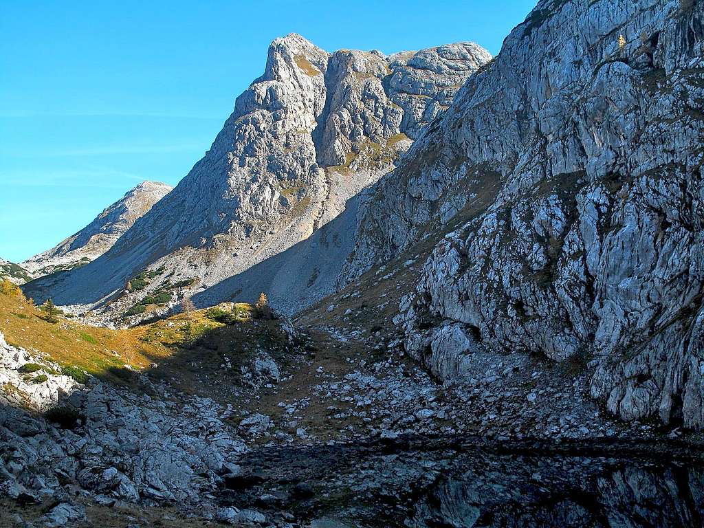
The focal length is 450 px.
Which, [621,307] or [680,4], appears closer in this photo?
[621,307]

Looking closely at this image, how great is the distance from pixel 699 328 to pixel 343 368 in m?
31.8

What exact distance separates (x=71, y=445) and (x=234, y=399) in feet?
62.9

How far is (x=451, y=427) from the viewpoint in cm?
3406

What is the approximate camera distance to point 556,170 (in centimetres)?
5234

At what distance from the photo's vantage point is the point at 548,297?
39875mm

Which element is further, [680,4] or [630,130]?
[680,4]

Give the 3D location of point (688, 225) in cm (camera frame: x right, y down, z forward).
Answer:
(2414, -274, 3253)

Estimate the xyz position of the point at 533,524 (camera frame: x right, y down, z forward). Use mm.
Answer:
(7802, 11206, 19531)

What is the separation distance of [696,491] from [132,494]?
82.3 ft

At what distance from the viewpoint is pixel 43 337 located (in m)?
36.3

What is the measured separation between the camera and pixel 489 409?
34625 millimetres

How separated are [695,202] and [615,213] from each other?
5.87 meters

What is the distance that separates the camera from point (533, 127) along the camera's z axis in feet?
237

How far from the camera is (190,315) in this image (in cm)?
5900

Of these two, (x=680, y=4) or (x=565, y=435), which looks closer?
(x=565, y=435)

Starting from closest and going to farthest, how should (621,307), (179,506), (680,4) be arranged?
(179,506) < (621,307) < (680,4)

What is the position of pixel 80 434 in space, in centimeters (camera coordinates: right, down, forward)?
(-1559, 975, 2600)

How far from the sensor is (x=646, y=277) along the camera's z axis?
3303 cm

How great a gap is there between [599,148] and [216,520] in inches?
1900

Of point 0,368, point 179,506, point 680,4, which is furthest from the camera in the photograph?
point 680,4

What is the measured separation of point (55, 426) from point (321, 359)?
1194 inches

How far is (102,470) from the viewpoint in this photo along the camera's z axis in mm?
21969
